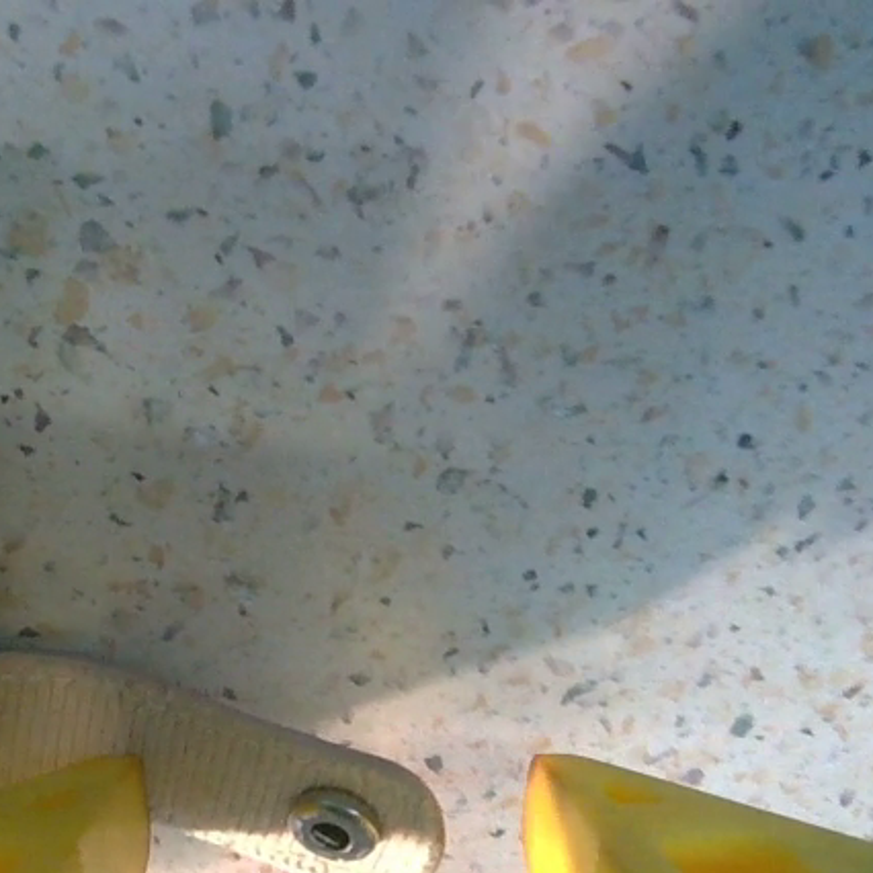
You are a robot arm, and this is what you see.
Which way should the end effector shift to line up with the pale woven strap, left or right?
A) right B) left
B) left

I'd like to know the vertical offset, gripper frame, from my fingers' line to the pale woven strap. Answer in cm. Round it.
Up: 1 centimetre

